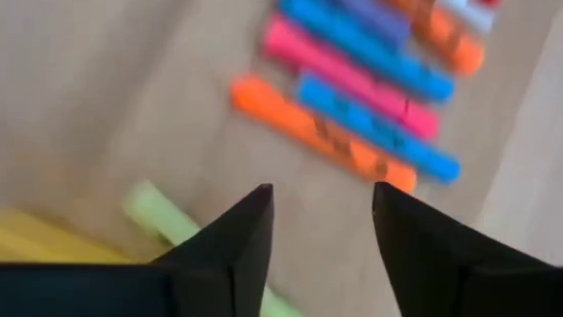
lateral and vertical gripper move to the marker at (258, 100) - 26 mm to the left; 14 mm up.
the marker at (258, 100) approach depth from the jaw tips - 72 mm.
